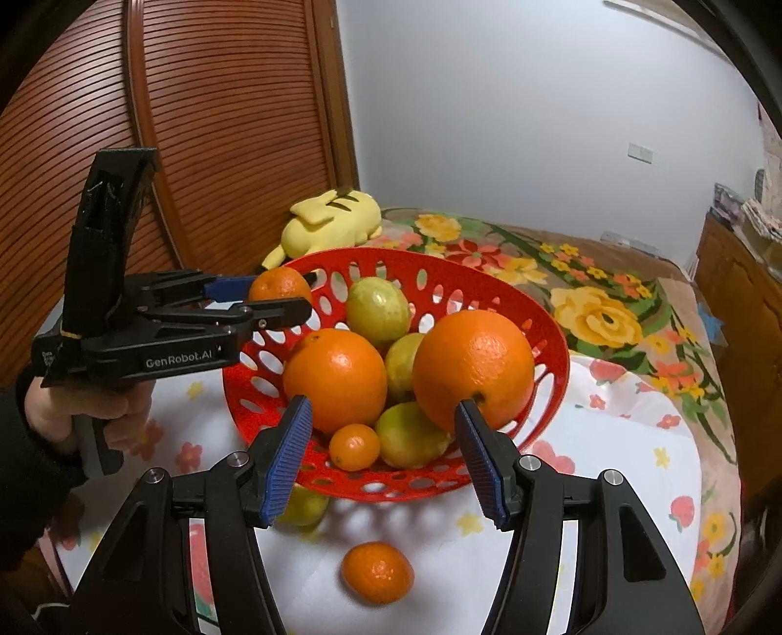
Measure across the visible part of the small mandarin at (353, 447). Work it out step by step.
True size: about 3.3 cm
Edges: (328, 447), (380, 447)
Size in pixels = 380 - 328 = 52 px
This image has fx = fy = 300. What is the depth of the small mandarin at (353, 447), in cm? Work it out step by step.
Depth = focal length * true size / size in pixels = 300 * 3.3 / 52 = 19.0 cm
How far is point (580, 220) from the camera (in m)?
1.551
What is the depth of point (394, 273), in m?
0.300
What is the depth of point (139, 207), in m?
0.129
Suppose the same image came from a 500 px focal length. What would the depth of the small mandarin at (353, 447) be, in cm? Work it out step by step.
Depth = focal length * true size / size in pixels = 500 * 3.3 / 52 = 31.7 cm
